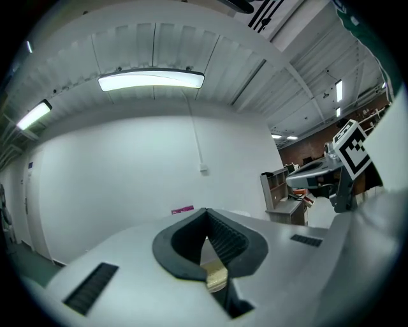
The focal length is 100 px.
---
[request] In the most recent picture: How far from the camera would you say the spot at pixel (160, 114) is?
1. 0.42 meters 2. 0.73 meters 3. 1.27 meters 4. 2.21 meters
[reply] 3
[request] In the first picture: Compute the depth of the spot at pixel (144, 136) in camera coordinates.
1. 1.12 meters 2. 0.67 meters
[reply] 1
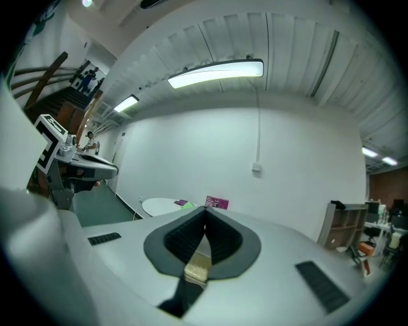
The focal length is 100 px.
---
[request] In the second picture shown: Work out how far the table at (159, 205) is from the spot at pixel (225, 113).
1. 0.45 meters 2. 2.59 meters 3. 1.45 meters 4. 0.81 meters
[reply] 3
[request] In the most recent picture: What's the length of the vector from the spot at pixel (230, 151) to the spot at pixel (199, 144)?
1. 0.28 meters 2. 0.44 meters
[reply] 2
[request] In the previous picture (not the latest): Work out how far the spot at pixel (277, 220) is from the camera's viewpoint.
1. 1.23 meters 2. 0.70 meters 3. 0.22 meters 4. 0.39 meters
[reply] 1
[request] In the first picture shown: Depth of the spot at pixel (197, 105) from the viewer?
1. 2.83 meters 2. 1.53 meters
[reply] 2
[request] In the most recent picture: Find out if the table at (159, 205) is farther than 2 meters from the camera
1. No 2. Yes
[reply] 1
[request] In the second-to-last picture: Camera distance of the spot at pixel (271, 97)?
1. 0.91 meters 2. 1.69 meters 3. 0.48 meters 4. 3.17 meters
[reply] 2
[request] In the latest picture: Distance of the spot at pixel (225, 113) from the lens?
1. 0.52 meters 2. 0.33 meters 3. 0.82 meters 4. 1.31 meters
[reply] 4
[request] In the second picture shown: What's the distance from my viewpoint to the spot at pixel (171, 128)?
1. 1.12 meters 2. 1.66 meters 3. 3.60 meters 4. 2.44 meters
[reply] 2
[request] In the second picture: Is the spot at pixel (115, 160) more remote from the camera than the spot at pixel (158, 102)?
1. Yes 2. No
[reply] 1
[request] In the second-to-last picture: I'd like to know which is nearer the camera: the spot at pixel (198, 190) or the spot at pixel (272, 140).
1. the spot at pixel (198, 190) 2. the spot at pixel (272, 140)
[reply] 1
